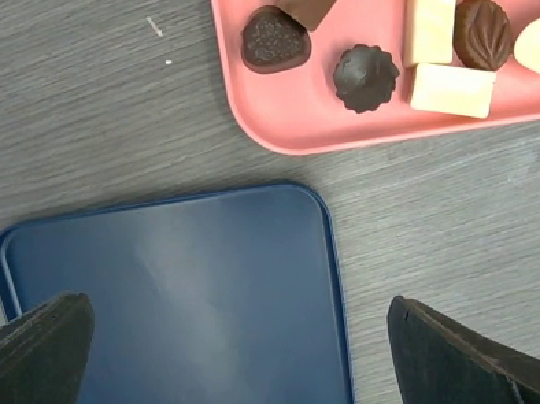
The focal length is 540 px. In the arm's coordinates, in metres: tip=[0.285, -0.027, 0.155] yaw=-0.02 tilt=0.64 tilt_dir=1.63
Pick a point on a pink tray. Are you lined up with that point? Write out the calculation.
Pink tray: pixel (291, 111)
Spot straight below the gripper: (256, 209)
Gap right in the picture ≈ 0.017 m
Gap up in the picture ≈ 0.050 m
Picture right, in the arm's axes = (cos(yaw), sin(yaw)) = (cos(-0.02), sin(-0.02)) = (1.000, -0.020)
Picture up, in the arm's axes = (-sin(yaw), cos(yaw)) = (0.020, 1.000)
Move = gap right * picture right + gap up * picture up = 0.017 * (1.000, -0.020) + 0.050 * (0.020, 1.000) = (0.018, 0.050) m
Goal = tip + move = (0.285, -0.027) + (0.018, 0.050) = (0.303, 0.023) m
Length of the move = sqrt(0.018^2 + 0.050^2) = 0.053 m
Lined up (within 0.02 m)? 0.053 >= 0.02, so no
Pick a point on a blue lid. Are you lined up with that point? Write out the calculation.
Blue lid: pixel (217, 392)
Spot straight below the gripper: (256, 209)
Gap right in the picture ≈ -0.024 m
Gap up in the picture ≈ -0.110 m
Picture right, in the arm's axes = (cos(yaw), sin(yaw)) = (cos(-0.02), sin(-0.02)) = (1.000, -0.020)
Picture up, in the arm's axes = (-sin(yaw), cos(yaw)) = (0.020, 1.000)
Move = gap right * picture right + gap up * picture up = -0.024 * (1.000, -0.020) + (-0.110) * (0.020, 1.000) = (-0.026, -0.110) m
Goal = tip + move = (0.285, -0.027) + (-0.026, -0.110) = (0.259, -0.137) m
Length of the move = sqrt((-0.026)^2 + (-0.110)^2) = 0.113 m
Lined up (within 0.02 m)? 0.113 >= 0.02, so no
